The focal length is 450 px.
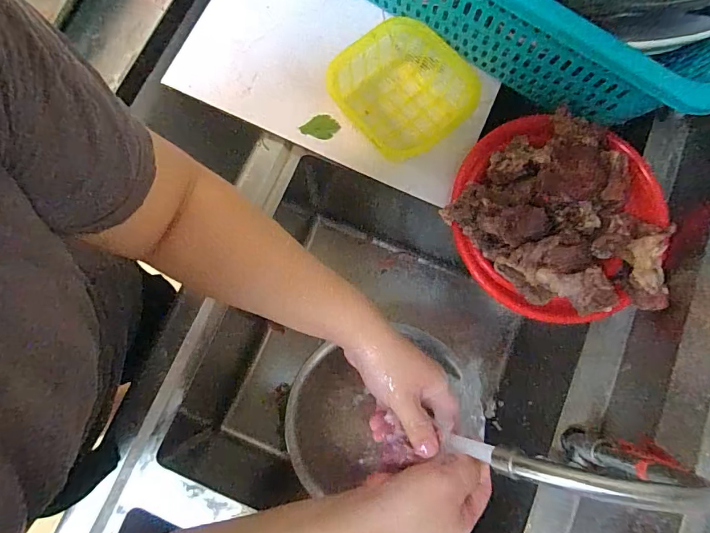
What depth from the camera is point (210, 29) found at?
0.658 m

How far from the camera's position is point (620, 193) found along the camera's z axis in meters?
0.578

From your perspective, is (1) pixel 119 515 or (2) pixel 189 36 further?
(2) pixel 189 36

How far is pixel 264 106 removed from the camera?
25.09 inches

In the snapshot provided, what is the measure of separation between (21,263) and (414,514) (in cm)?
33.0

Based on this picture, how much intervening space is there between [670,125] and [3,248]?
2.565ft

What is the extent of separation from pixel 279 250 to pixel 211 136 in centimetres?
32.9

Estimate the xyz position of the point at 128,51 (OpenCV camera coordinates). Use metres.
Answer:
(-0.320, -0.303, 0.631)

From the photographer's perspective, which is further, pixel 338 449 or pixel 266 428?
pixel 266 428

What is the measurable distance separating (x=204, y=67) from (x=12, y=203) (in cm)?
49.1

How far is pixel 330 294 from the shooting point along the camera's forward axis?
1.358ft

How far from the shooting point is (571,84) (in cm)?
56.5

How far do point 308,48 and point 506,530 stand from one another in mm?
704

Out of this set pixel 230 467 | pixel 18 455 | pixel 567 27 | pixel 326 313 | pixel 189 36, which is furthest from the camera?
pixel 230 467

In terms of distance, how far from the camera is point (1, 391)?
25.8cm

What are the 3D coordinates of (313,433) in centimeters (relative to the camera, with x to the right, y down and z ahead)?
(-6.8, 27.1, 72.7)

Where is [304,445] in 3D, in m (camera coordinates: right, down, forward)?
(-0.082, 0.288, 0.717)

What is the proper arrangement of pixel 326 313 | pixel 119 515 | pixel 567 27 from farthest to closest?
pixel 119 515
pixel 567 27
pixel 326 313

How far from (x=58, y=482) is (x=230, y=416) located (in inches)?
18.70

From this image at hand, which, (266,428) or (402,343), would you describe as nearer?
(402,343)

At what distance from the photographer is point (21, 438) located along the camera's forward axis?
0.939 feet

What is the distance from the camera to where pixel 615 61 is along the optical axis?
0.476 metres

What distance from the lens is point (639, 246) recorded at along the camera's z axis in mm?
544
